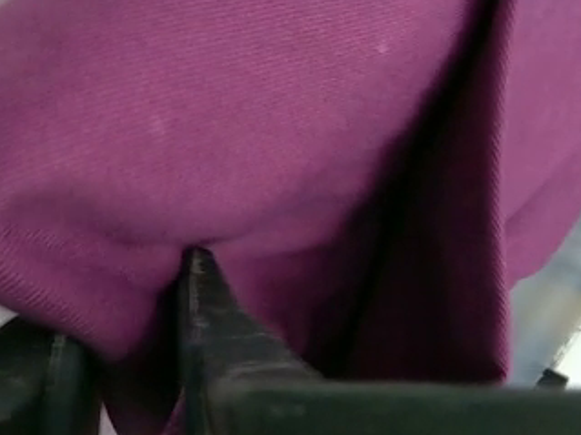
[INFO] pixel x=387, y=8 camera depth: 0.14 m.
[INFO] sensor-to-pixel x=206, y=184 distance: 0.13 m.
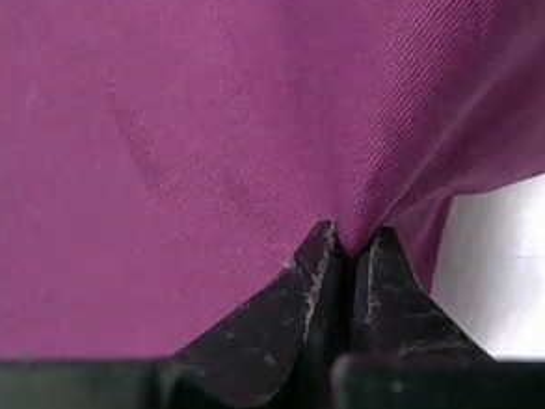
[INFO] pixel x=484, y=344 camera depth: 0.22 m.
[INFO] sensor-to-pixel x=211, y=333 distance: 0.09 m.
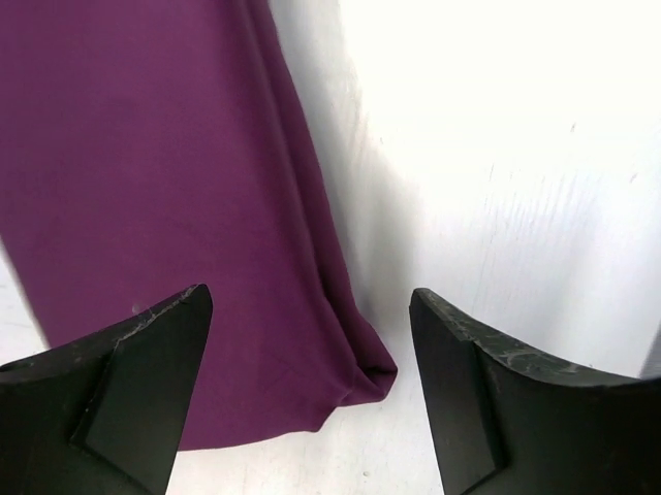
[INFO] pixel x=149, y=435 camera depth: 0.10 m.
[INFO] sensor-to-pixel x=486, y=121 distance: 0.20 m.
